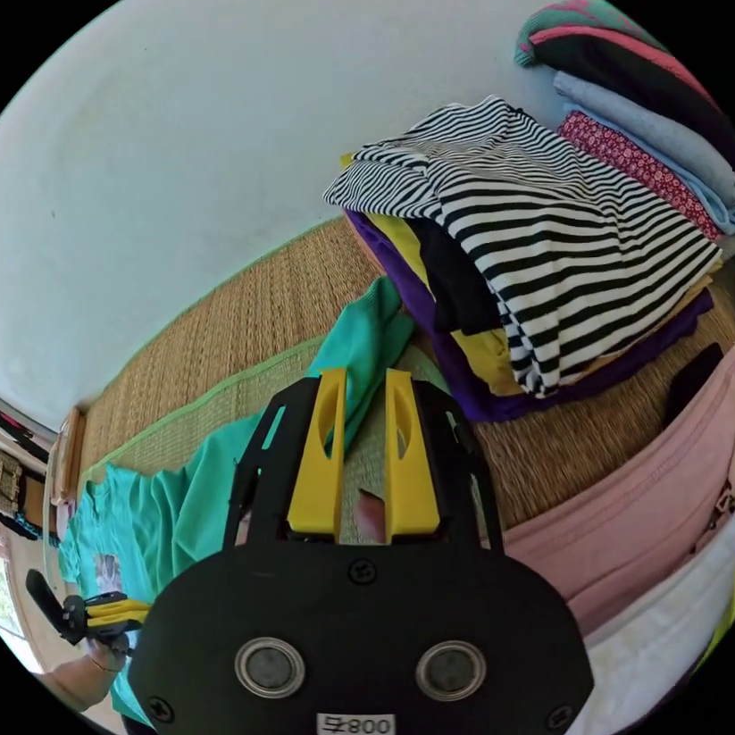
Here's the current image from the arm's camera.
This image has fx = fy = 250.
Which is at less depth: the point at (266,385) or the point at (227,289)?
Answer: The point at (266,385), it seems.
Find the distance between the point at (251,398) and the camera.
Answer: The point at (251,398) sits about 446 millimeters away.
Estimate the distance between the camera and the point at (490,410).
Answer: Its depth is about 277 millimeters.
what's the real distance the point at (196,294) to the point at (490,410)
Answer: ~939 millimeters
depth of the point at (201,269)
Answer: That's 682 millimeters.
